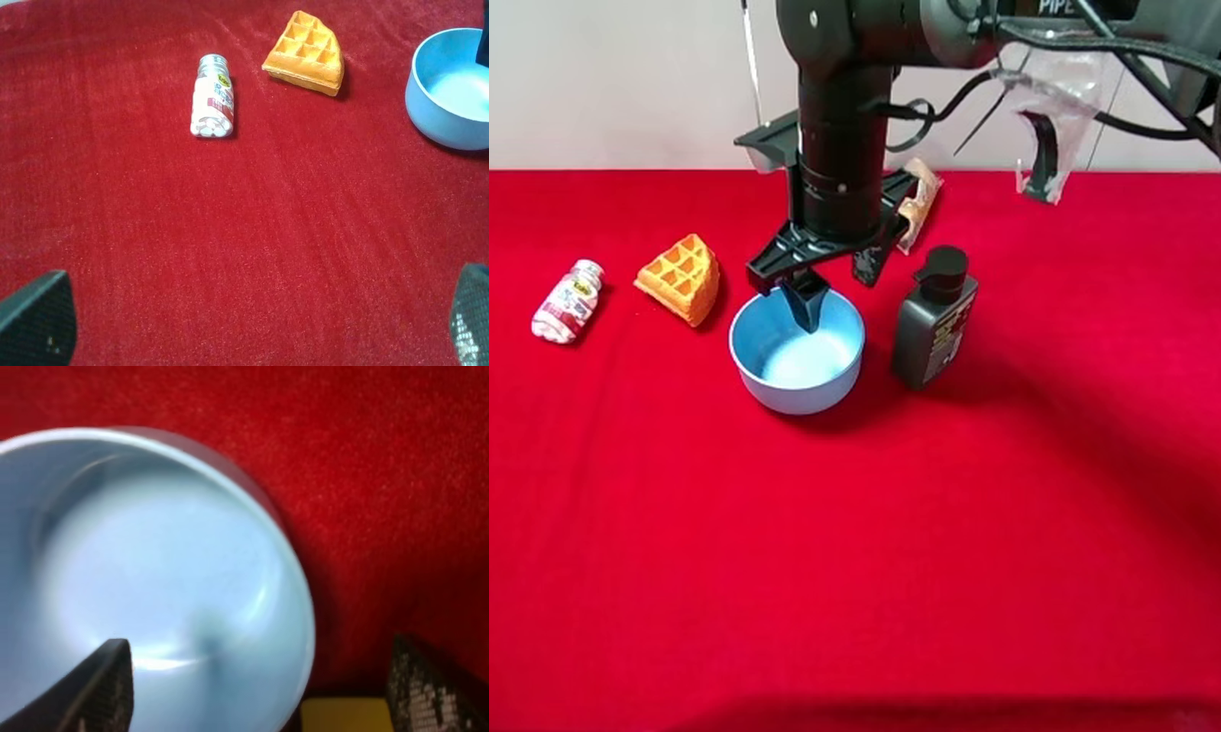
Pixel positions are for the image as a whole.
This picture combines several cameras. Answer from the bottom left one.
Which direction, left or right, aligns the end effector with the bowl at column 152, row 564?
left
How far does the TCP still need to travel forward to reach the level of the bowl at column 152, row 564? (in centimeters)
5.9 cm
